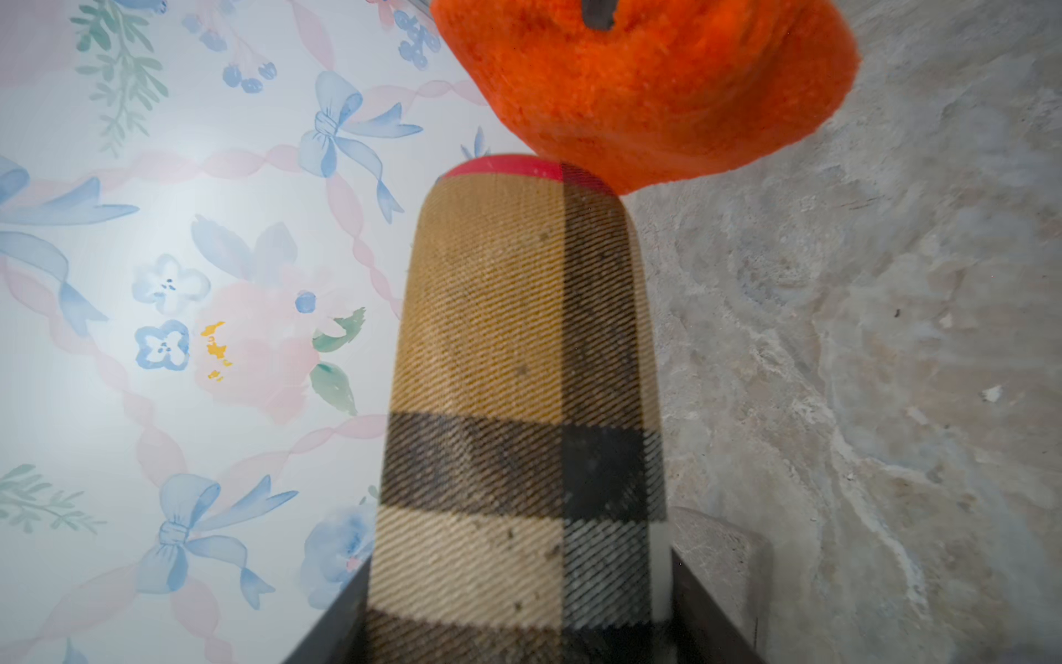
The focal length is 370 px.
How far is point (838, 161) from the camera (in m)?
0.29
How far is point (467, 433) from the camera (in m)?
0.06
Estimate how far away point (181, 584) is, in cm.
49.0
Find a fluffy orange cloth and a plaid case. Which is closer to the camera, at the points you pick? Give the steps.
Fluffy orange cloth: pixel (669, 98), depth ≈ 10.2 cm
Plaid case: pixel (521, 559), depth ≈ 6.0 cm
Comparison: 6.0 < 10.2
Closer to the camera: plaid case
